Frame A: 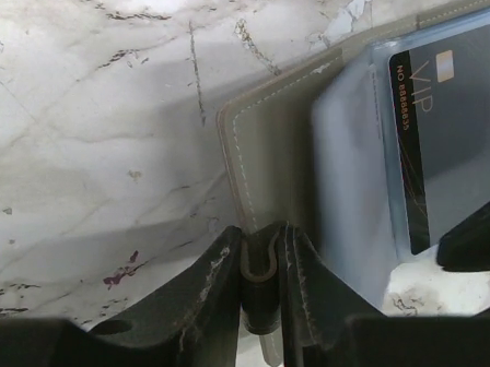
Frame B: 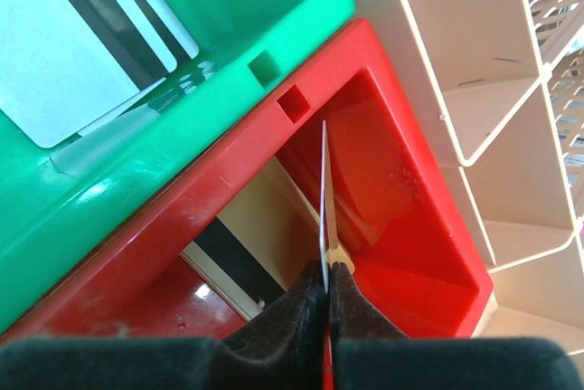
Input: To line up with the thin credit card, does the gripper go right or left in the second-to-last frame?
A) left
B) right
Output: B)
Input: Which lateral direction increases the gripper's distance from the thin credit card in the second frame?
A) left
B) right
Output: B)
